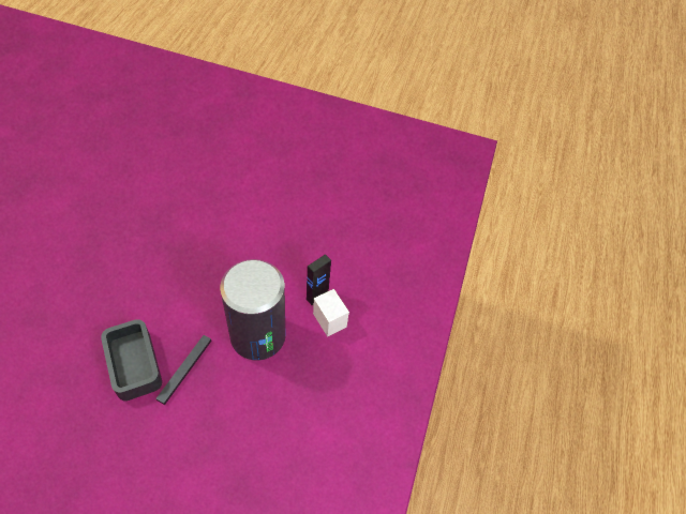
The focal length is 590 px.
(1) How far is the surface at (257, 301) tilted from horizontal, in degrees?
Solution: 1 degree.
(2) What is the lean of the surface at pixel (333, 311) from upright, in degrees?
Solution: 89 degrees.
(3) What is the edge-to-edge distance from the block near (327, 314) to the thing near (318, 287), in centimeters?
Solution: 1 centimetre.
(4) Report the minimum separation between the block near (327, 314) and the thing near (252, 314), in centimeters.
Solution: 4 centimetres.
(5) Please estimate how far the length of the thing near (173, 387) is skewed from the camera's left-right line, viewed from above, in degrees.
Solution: 62 degrees.
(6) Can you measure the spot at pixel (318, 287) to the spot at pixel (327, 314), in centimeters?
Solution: 4 centimetres.
